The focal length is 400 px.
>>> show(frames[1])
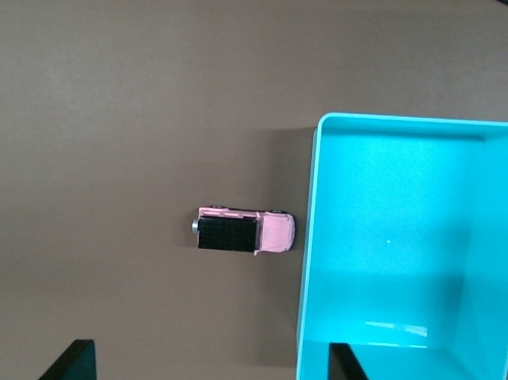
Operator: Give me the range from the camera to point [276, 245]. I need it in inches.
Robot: 19.0 inches
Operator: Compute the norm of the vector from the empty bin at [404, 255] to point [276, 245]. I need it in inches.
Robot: 6.4 inches
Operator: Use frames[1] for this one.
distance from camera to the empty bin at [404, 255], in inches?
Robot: 19.6 inches
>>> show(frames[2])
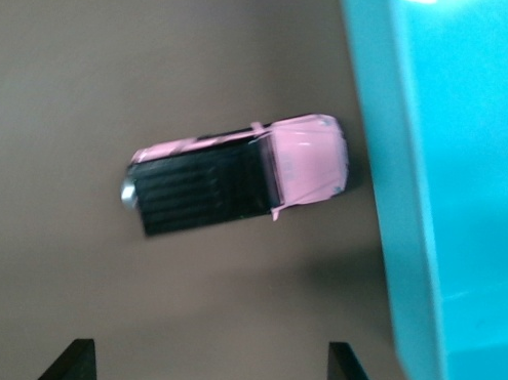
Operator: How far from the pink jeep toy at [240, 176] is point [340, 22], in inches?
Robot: 3.6 inches
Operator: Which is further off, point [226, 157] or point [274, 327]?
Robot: point [274, 327]
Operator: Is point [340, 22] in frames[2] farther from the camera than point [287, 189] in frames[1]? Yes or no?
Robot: no
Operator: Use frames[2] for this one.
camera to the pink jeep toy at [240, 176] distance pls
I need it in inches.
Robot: 7.7 inches
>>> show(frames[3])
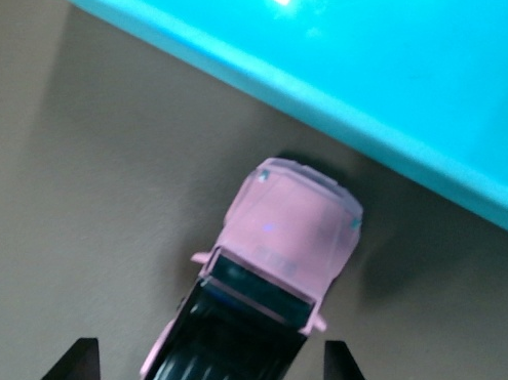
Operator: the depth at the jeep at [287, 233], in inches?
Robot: 5.0 inches
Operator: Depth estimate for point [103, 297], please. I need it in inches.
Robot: 6.0 inches
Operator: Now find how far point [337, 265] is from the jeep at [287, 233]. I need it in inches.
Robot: 0.8 inches
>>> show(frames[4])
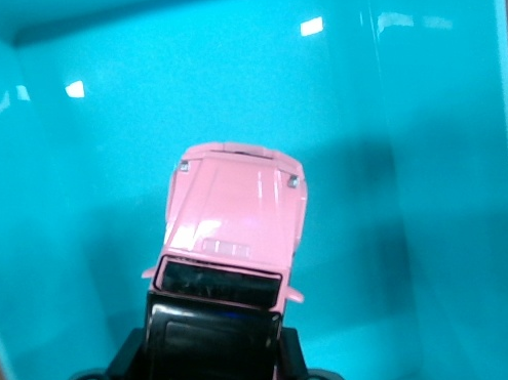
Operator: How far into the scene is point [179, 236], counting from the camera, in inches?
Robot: 5.8 inches
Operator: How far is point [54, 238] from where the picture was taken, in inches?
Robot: 8.0 inches
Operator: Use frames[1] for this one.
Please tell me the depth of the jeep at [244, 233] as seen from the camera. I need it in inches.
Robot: 18.5 inches
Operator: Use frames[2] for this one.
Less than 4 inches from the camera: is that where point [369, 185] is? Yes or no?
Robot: no
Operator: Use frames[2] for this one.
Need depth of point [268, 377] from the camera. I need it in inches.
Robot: 9.4 inches
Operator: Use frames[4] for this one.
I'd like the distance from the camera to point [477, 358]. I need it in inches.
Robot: 8.2 inches
